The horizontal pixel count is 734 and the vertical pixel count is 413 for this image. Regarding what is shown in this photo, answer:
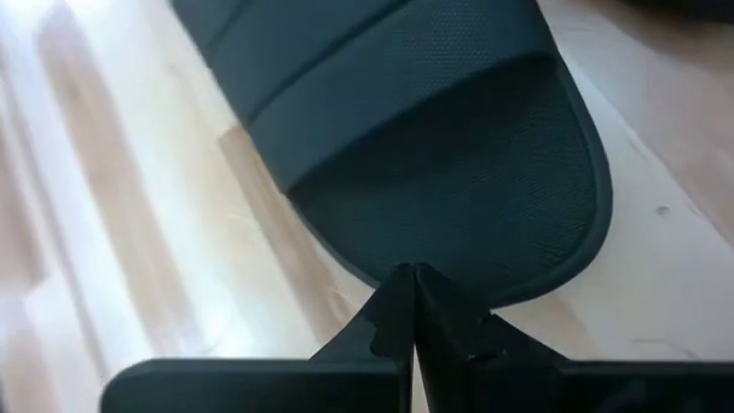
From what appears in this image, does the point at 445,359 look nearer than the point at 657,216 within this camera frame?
Yes

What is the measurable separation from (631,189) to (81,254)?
270 millimetres

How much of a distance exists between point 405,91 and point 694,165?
0.282 feet

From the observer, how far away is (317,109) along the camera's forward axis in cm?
11.5

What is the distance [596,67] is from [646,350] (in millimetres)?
87

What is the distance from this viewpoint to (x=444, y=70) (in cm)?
10.3

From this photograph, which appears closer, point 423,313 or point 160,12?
point 423,313

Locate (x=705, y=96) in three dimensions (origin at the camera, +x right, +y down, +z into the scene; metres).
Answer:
(0.097, -0.031, 0.109)

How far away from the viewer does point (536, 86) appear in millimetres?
112

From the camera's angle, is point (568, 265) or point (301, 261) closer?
point (568, 265)

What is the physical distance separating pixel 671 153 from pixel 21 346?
35.1 cm

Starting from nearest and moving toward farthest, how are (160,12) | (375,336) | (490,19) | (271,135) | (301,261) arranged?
(375,336) → (490,19) → (271,135) → (301,261) → (160,12)

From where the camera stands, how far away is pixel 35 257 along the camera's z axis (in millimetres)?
247

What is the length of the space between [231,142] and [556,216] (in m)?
0.141

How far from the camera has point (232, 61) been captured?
124 millimetres

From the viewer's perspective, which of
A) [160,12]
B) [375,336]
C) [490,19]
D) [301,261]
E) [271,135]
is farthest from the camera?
[160,12]

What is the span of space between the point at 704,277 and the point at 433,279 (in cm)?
8.1

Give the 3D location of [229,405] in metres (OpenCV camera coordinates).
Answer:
(-0.013, 0.019, 0.037)

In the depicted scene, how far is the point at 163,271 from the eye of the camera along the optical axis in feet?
0.652

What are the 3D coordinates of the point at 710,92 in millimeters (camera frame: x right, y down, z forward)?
(98, -32, 109)

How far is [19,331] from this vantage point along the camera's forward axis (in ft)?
0.823

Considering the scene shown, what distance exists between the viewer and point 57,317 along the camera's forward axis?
0.235 metres

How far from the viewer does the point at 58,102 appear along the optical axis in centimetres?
24.3
